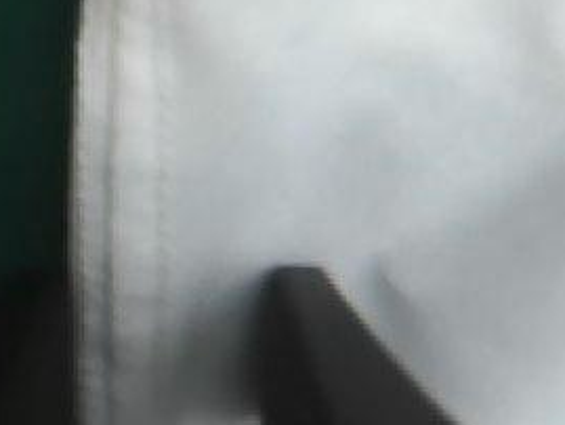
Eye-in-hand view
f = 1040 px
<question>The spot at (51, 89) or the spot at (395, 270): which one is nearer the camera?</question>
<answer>The spot at (51, 89)</answer>
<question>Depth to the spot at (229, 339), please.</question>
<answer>About 12.5 cm</answer>
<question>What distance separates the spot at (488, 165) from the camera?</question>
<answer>About 12.9 cm</answer>
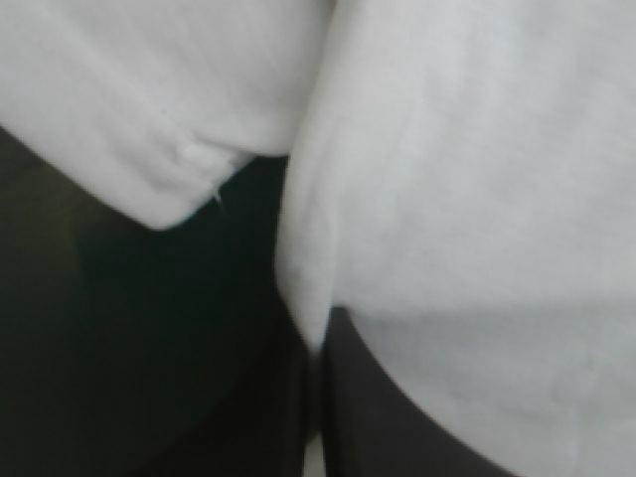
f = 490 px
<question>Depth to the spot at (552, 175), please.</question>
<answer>About 11.1 cm</answer>
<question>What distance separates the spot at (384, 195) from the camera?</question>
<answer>About 11.0 cm</answer>
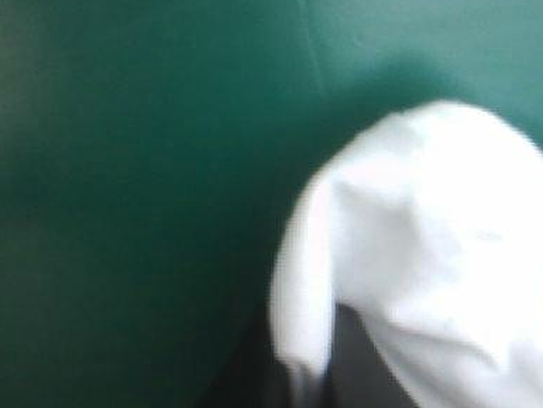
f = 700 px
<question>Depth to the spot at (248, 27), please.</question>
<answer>About 10.1 cm</answer>
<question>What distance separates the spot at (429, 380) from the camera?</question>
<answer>About 11.5 cm</answer>
